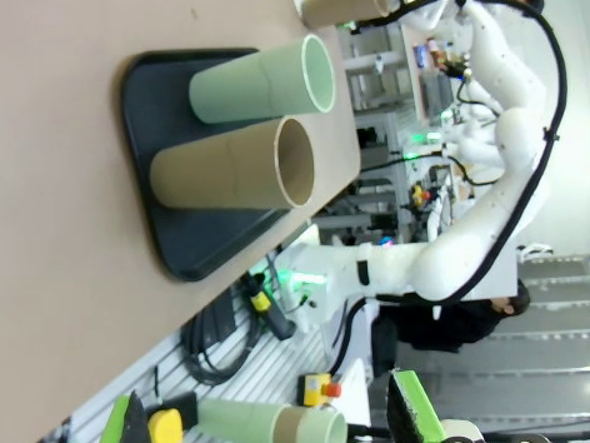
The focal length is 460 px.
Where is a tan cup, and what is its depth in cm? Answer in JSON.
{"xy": [256, 165], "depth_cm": 39.3}
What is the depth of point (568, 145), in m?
4.08
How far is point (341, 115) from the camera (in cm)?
99.9
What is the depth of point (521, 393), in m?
3.17
